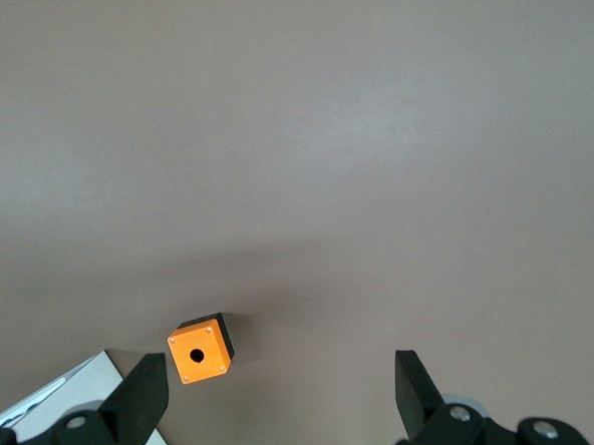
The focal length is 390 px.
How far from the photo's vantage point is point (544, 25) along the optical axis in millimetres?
564

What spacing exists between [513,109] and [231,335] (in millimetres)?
575

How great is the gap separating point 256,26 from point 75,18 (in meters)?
0.281

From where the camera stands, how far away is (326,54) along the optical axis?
58.6 cm

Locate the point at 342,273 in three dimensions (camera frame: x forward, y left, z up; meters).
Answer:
(0.627, -0.074, -0.082)

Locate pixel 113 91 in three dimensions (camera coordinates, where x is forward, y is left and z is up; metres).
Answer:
(0.610, 0.287, 0.206)

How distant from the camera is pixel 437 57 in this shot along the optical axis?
579mm

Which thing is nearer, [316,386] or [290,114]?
[290,114]

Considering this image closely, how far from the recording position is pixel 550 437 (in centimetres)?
9.2

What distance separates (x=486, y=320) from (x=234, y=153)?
48.8cm

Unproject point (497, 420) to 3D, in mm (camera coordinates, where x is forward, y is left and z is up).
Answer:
(645, -338, -335)

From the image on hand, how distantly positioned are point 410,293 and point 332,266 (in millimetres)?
135

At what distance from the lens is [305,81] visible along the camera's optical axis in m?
0.593

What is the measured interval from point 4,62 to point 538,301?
931 mm

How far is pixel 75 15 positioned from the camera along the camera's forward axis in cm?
59.9

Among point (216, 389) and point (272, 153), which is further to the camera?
point (216, 389)

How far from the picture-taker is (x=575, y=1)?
1.830ft

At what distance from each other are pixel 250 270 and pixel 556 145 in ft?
1.703

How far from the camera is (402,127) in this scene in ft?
1.950

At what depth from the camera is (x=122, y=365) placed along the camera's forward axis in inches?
26.18
